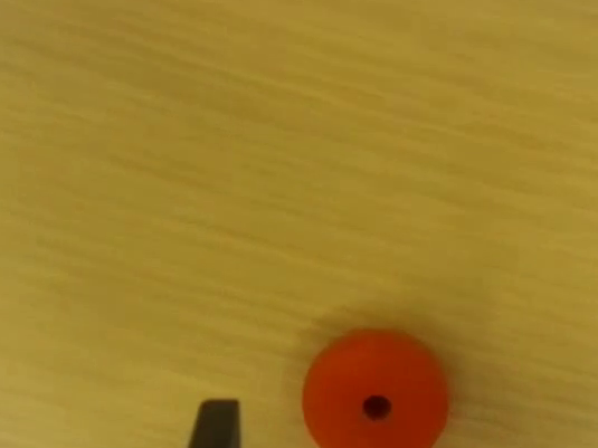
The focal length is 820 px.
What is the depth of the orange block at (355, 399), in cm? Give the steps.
Real size ≈ 3.8 cm
Edge pixels: (302, 399), (449, 399)
Size in pixels = 449 - 302 = 147 px
Distance from the camera = focal length * real size / size in pixels = 820 * 3.8 / 147 = 21.2 cm
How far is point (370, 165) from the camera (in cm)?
19.8
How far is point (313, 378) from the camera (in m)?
0.209
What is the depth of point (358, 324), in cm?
21.2
